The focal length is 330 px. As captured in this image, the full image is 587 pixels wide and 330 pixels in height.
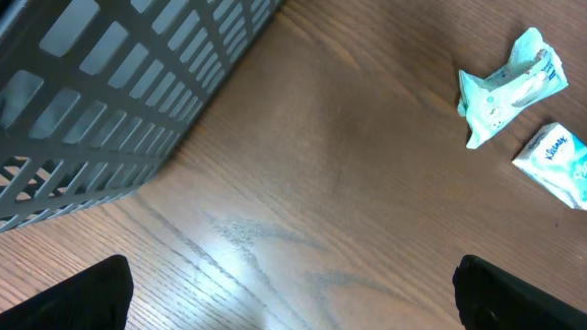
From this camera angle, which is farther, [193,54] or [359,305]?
[359,305]

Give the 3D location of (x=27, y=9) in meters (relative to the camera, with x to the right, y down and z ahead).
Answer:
(-0.080, -0.047, 0.097)

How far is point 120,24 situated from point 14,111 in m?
0.053

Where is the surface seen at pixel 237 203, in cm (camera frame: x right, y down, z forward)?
(-5.9, 4.0, 34.4)

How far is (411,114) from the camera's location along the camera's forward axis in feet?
1.142

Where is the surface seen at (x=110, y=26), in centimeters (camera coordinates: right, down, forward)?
(-7.5, -5.7, 13.3)

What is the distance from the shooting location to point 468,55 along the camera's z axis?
352 millimetres

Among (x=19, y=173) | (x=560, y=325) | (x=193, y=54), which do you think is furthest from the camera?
(x=193, y=54)

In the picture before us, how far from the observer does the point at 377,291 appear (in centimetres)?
33.7

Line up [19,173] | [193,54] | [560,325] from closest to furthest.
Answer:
[560,325] → [19,173] → [193,54]

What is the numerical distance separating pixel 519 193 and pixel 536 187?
1.9 centimetres

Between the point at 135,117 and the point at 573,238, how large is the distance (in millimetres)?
420

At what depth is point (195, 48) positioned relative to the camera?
0.213 meters

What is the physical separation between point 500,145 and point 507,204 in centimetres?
6.1

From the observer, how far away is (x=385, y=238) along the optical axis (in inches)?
13.39

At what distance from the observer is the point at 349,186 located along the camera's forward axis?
0.344 meters

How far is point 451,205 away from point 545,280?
120mm

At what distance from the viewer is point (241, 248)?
0.341m

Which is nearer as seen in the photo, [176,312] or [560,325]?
[560,325]

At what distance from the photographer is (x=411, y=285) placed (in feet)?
1.105

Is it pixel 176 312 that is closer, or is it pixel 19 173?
pixel 19 173

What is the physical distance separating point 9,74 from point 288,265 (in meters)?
0.283

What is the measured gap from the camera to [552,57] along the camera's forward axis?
31.0 centimetres
